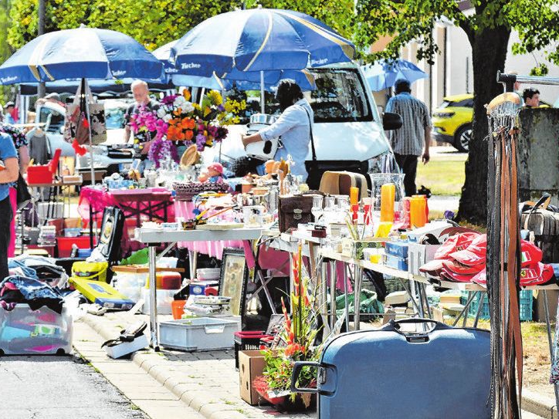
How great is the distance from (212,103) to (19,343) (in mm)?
9532

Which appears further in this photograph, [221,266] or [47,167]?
[47,167]

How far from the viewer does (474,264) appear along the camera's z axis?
11351mm

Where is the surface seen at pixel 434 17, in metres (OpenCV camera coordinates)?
(1.89, -2.34, 28.44)

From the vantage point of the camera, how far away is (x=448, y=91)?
77.6m

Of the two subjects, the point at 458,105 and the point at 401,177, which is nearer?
the point at 401,177

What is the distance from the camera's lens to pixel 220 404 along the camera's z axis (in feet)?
45.3

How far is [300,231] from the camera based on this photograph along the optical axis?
51.6 feet

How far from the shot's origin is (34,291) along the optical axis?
17.2 metres

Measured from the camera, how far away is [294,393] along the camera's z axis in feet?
41.8

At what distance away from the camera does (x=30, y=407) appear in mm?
13972

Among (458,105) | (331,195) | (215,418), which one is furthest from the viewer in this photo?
(458,105)

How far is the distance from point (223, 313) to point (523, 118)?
7527mm

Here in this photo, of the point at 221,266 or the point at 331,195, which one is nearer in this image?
the point at 331,195

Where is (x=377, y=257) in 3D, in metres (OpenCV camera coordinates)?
(0.56, 0.27, 13.30)

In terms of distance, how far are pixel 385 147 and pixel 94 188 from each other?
13.1 feet

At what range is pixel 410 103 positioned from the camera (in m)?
34.3

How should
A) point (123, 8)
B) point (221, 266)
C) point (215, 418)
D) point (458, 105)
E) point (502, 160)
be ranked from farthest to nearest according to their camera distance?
point (458, 105), point (123, 8), point (221, 266), point (215, 418), point (502, 160)

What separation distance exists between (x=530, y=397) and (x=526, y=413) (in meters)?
0.18

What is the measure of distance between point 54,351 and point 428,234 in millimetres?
5533

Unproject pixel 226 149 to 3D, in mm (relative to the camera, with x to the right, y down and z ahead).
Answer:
(-660, -751, 29055)

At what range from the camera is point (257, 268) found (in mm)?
17907

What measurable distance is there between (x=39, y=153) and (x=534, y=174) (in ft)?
44.8
